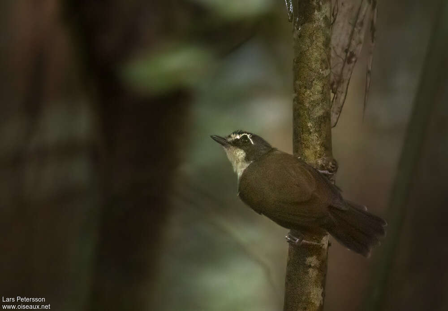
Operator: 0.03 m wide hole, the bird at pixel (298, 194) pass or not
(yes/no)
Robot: no
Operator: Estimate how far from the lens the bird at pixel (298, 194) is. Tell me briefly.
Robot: Along the camera's viewing axis, the bird at pixel (298, 194) is 53.2 cm out.
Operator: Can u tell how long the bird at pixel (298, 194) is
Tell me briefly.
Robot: End to end, the bird at pixel (298, 194) spans about 15.0 cm.
